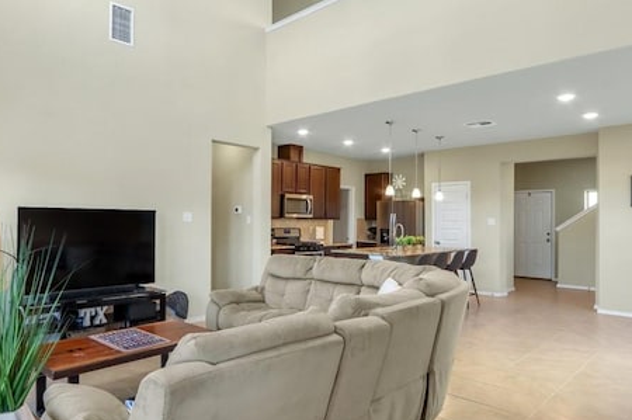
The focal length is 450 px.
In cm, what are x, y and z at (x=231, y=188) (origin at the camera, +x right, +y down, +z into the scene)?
(-127, -31, 665)

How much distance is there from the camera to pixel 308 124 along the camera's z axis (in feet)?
20.3

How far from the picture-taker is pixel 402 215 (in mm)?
9497

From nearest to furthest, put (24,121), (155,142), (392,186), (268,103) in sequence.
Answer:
1. (24,121)
2. (155,142)
3. (268,103)
4. (392,186)

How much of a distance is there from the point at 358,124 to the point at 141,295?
357cm

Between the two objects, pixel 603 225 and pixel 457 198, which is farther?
pixel 457 198

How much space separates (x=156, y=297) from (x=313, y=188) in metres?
4.25

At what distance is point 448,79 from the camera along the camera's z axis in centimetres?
432

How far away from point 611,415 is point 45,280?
15.3 ft

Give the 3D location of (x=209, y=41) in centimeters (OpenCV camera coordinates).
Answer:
(-132, -209, 557)

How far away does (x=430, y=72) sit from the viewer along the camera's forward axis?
445 cm

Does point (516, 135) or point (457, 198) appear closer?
point (516, 135)

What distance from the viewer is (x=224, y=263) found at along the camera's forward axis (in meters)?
6.79

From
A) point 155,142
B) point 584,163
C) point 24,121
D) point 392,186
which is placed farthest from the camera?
point 584,163

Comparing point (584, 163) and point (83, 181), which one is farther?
point (584, 163)

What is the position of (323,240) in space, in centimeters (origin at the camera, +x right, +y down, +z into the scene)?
(15, 63, 906)

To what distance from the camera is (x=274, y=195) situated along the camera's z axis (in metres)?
7.58

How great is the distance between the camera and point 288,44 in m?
5.92

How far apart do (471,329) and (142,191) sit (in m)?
4.06

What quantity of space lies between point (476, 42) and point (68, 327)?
178 inches

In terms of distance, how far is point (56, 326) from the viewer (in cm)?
358

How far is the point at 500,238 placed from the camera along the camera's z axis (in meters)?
7.55

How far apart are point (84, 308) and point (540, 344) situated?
446 cm
